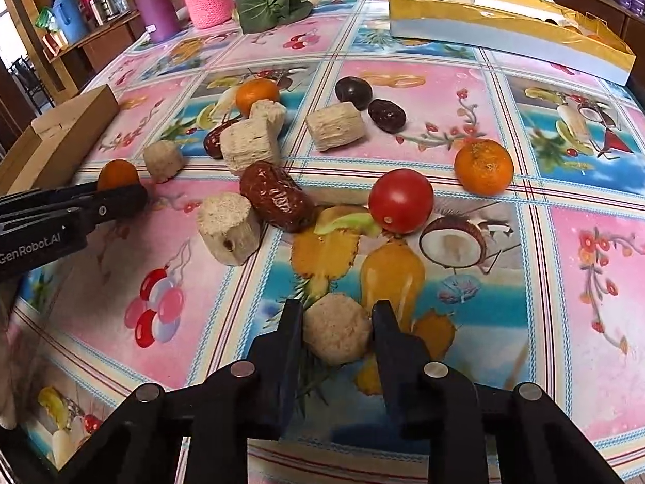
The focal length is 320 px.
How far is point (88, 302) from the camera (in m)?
0.151
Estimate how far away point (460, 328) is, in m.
0.122
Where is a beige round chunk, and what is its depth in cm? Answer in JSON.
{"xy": [337, 332], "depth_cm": 11.2}
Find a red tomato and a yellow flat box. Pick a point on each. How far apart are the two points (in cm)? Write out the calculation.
Red tomato: at (401, 200), depth ~ 13.8 cm
Yellow flat box: at (504, 20), depth ~ 22.6 cm
Gap across the image ~ 23.1 cm
Depth gap = 22.6 - 13.8 = 8.8 cm
Straight-line distance = sqrt(gap across the image**2 + depth gap**2) = sqrt(23.1**2 + 8.8**2) = 24.7 cm
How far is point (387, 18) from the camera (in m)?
0.334
